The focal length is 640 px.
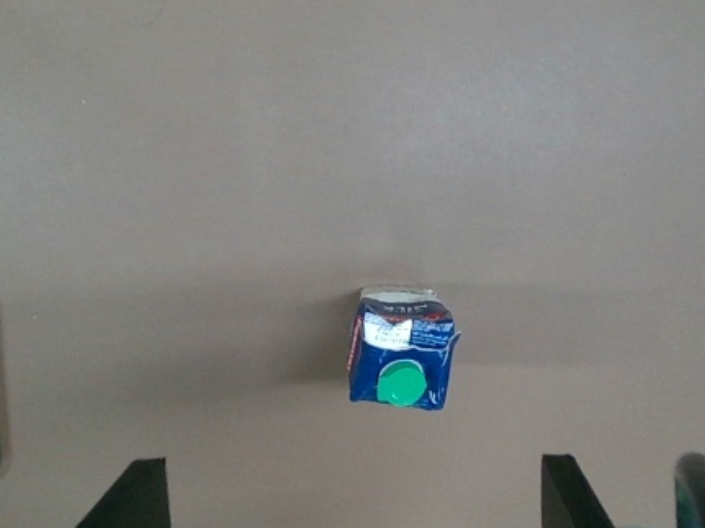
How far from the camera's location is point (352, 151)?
62.4cm

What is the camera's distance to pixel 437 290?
63.7cm

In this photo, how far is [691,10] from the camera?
0.58 meters

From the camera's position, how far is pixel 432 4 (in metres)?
0.60

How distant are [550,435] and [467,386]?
10.2cm

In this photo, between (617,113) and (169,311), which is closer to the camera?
(617,113)

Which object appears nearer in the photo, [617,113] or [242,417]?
[617,113]

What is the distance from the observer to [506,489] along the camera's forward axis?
0.66m

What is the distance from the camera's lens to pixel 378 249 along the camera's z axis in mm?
635

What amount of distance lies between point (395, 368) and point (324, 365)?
228mm

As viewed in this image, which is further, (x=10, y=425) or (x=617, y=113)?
(x=10, y=425)

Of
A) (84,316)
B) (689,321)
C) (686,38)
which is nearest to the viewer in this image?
(686,38)

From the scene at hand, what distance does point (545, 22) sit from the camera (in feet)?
1.94

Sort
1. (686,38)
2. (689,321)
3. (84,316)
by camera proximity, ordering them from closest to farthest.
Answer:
(686,38) → (689,321) → (84,316)

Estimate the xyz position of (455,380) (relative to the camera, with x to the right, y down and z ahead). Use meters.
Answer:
(0.106, 0.119, 0.649)

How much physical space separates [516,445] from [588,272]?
0.20 metres

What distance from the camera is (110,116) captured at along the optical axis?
635mm

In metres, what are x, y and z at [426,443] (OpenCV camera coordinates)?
(0.077, 0.186, 0.661)

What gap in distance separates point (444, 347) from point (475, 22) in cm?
33.7

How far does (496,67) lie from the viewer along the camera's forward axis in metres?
0.60

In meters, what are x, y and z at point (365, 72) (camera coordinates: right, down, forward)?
(0.013, -0.187, 0.612)

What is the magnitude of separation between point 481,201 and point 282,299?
0.22 meters

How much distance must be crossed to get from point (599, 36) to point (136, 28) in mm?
452
